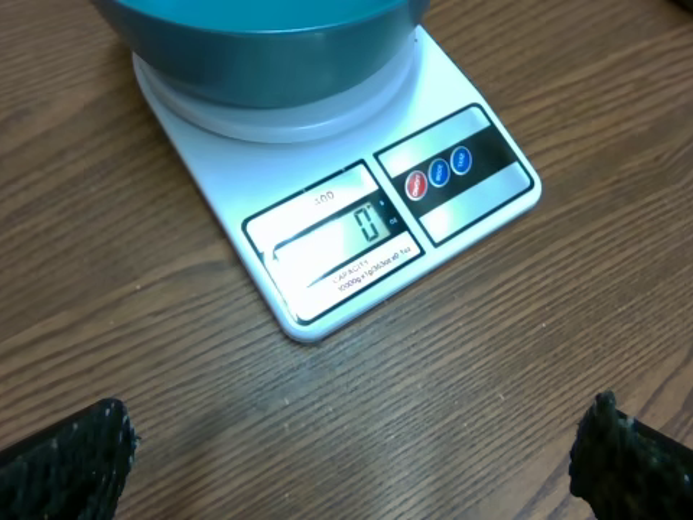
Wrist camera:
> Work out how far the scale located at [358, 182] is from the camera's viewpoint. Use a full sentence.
The camera is separated from the scale located at [358, 182] by 226 mm.
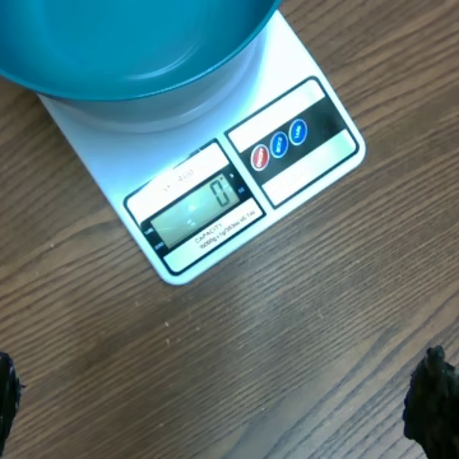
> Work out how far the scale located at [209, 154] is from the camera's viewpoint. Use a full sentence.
The camera is separated from the scale located at [209, 154] by 248 mm.
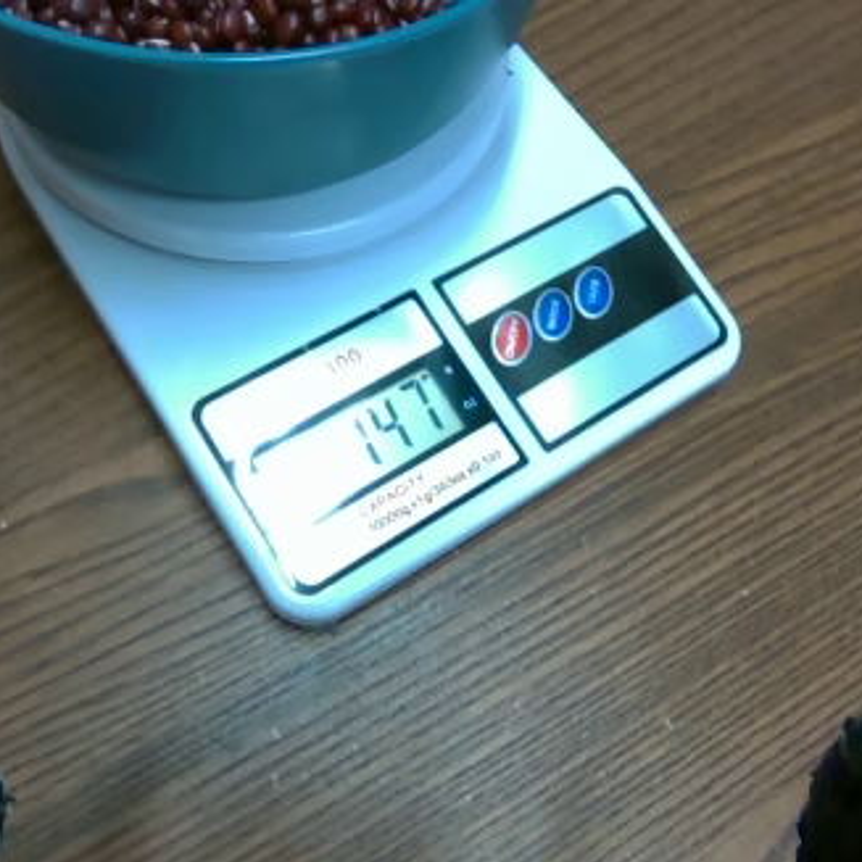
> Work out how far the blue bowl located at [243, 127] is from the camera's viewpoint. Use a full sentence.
The camera is separated from the blue bowl located at [243, 127] by 168 mm.
